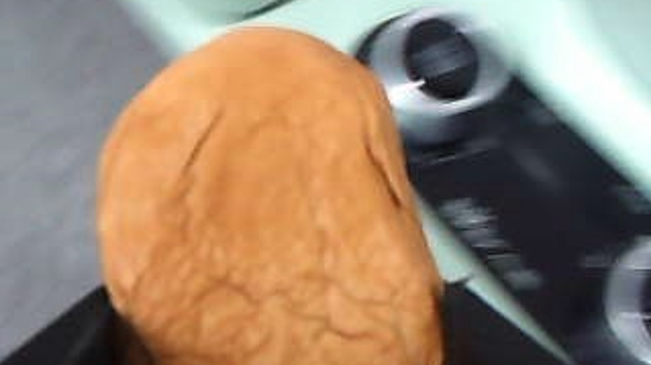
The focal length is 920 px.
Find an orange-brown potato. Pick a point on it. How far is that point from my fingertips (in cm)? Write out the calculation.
Where the fingertips would meet: at (282, 317), depth ≈ 12.3 cm
Orange-brown potato: at (274, 284), depth ≈ 10.7 cm
Forward = object depth − fingertip depth = 10.7 − 12.3 = -1.6 cm
Right of the fingertips ≈ -0.1 cm
Down from the fingertips ≈ -0.8 cm
Distance = √(forward² + right² + down²) = √((-1.6)² + (-0.1)² + (-0.8)²) = 1.8 cm
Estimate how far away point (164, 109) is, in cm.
11.8
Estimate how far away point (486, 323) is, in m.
0.107
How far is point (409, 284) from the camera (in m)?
0.110
